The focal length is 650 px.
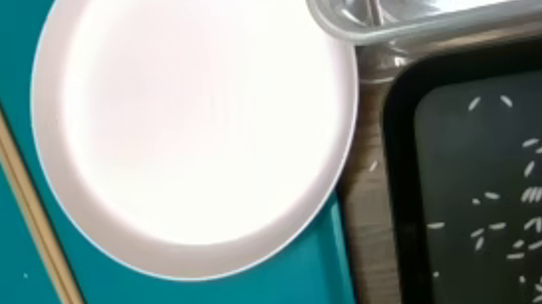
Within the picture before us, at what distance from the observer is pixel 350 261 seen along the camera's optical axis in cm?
33.0

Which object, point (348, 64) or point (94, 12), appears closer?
point (348, 64)

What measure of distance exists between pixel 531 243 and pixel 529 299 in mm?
25

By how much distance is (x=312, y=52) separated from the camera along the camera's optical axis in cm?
33.0

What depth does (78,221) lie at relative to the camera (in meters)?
0.356

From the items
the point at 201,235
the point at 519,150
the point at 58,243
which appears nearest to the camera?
the point at 519,150

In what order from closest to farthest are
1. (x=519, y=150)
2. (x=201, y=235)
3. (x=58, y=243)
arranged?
(x=519, y=150)
(x=201, y=235)
(x=58, y=243)

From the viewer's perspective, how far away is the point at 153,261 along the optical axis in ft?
1.137

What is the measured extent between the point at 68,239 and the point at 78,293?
33 mm

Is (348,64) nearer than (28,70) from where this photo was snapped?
Yes

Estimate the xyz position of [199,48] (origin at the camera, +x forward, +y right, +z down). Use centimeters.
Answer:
(34.9, -3.9, -5.5)

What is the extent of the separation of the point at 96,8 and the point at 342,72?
14.3 cm

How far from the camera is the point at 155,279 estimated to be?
14.16 inches

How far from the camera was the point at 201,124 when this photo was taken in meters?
0.348

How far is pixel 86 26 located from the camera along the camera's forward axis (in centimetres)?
36.2

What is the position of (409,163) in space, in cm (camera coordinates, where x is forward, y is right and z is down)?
(32.1, 6.2, 0.6)

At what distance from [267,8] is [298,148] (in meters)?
0.072

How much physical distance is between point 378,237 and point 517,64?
0.097 m

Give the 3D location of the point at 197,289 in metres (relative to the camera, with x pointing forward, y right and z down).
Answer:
(0.353, -0.041, 0.076)

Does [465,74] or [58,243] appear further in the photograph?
[58,243]

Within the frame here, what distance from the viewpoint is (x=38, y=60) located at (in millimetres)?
359

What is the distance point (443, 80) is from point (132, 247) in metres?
0.179

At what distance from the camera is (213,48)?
0.346 meters
